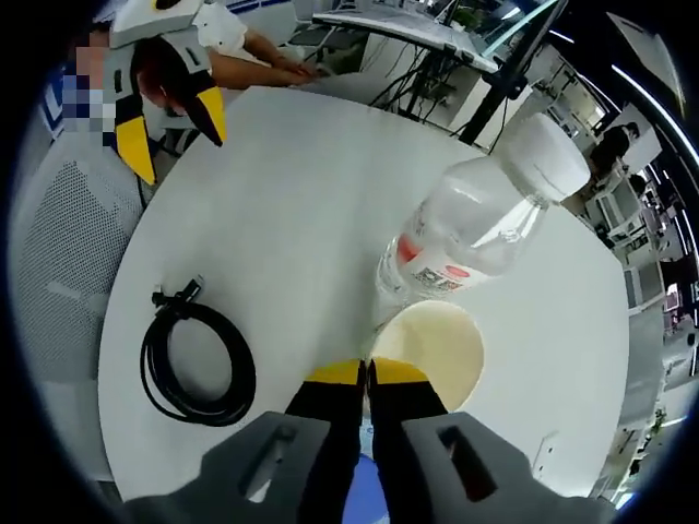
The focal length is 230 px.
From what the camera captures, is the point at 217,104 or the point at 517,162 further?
the point at 217,104

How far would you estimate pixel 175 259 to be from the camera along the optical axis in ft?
0.54

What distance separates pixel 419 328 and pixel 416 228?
0.186 feet

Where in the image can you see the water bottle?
(472, 231)

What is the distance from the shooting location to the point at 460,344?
11.8 centimetres

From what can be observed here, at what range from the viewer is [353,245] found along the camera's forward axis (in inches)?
8.28

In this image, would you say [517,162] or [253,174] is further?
[253,174]

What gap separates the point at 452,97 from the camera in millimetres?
1498

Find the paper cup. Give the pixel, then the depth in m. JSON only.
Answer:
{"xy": [428, 347], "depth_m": 0.126}

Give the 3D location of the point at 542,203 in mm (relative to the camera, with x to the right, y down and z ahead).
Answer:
(70, -20, 66)

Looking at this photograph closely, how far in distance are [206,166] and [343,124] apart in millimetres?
182

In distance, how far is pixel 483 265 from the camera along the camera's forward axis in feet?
0.31

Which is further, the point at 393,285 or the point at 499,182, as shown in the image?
the point at 393,285

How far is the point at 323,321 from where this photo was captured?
18.0cm

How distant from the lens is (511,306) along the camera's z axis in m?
0.23

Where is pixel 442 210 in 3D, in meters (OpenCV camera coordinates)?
(0.037, -0.020, 0.097)

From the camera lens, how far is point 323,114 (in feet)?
0.90

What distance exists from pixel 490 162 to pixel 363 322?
152mm

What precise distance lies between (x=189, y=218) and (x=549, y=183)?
268 mm
